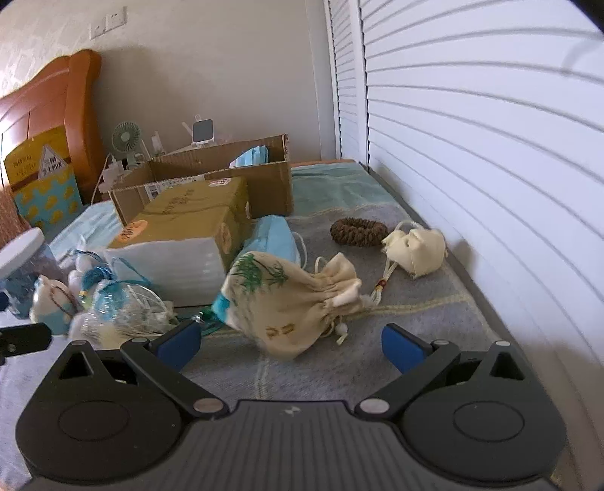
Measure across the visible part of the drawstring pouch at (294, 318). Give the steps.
Real size ~ 5.4 cm
Endpoints: (294, 357), (295, 262)
Apparent size = sqrt((295 - 294)**2 + (357 - 262)**2) = 95 px
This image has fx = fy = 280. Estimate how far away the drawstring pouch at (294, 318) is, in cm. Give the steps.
Distance from the camera = focal length * real size / apparent size = 280 * 5.4 / 95 = 15.9 cm
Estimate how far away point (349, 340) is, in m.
0.162
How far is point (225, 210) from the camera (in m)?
0.205
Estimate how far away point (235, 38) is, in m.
0.732
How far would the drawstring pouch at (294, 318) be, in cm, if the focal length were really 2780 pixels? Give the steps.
Distance from the camera = focal length * real size / apparent size = 2780 * 5.4 / 95 = 158.0 cm
